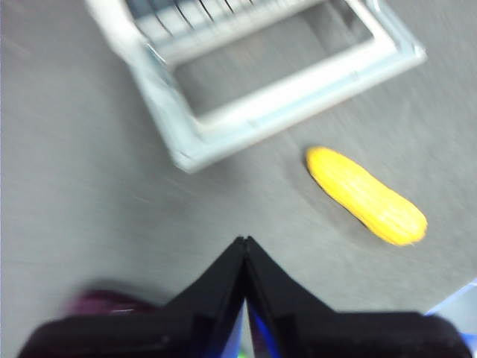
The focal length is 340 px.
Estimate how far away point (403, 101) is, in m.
0.40
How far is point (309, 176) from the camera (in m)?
0.37
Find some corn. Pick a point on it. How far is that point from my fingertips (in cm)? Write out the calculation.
Where the fingertips would meet: at (246, 260), depth: about 12.3 cm
Corn: at (365, 195), depth: about 32.7 cm
Forward = object depth - fingertip depth = 32.7 - 12.3 = 20.4 cm
Right of the fingertips: about 11.6 cm
Down from the fingertips: about -1.4 cm
Straight-line distance = sqrt(forward^2 + right^2 + down^2) = sqrt(20.4^2 + 11.6^2 + (-1.4)^2) = 23.5 cm
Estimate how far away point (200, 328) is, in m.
0.06
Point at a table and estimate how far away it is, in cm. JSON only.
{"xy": [81, 194], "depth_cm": 36.0}
